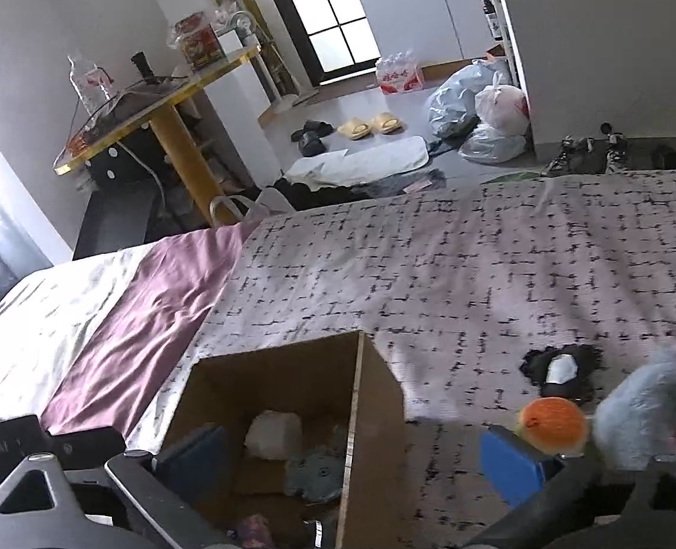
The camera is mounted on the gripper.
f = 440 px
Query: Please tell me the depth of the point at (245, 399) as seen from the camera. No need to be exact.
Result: About 34 centimetres
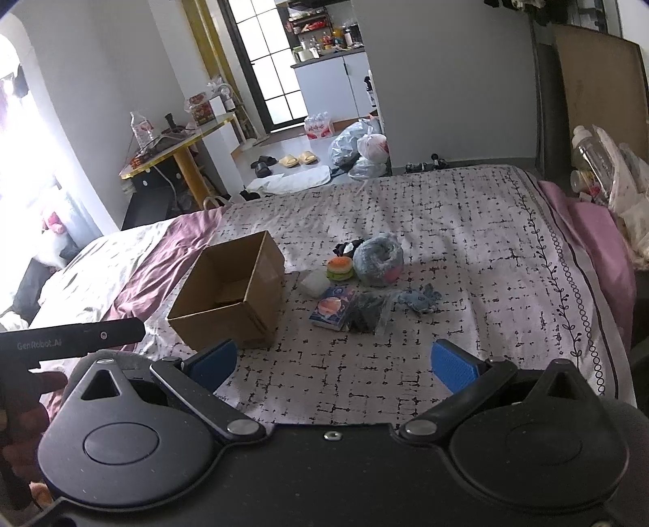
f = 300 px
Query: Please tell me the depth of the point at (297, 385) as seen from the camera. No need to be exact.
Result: About 38 centimetres
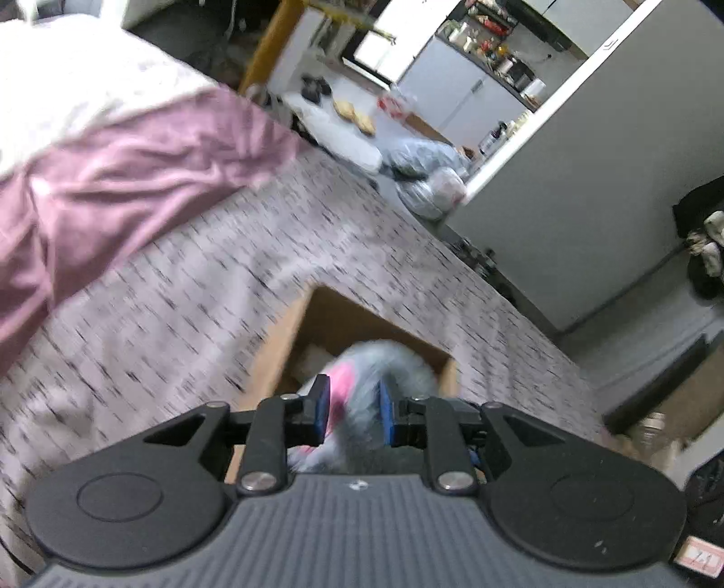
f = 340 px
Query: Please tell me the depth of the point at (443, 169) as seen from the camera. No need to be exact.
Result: About 141 centimetres
